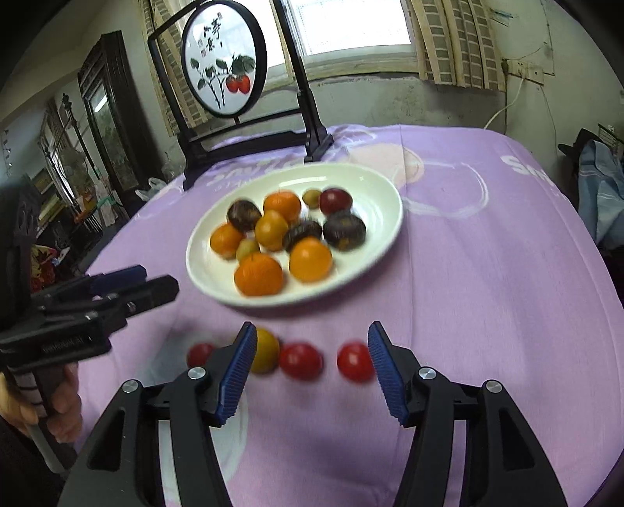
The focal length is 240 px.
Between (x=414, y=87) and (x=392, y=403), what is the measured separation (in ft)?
3.519

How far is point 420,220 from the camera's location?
24.5 cm

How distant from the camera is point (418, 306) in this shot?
182mm

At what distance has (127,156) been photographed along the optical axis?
3.680ft

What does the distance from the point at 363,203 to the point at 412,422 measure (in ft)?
0.845

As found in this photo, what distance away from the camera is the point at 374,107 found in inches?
33.14

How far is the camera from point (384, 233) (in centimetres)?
22.8

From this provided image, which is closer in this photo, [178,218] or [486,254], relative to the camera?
[486,254]

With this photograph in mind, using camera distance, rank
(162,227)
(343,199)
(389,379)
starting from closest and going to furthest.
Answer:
(389,379), (343,199), (162,227)

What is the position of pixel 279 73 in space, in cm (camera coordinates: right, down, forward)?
(-15.5, -88.7, 84.3)

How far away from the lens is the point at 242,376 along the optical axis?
90 mm

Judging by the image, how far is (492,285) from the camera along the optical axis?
0.169 meters

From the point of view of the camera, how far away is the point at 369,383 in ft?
0.497

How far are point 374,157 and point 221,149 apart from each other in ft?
1.229

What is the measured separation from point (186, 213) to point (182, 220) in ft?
0.081

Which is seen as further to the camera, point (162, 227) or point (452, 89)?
point (452, 89)

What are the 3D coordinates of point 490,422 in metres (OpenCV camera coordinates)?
(0.053, 0.047, 0.045)
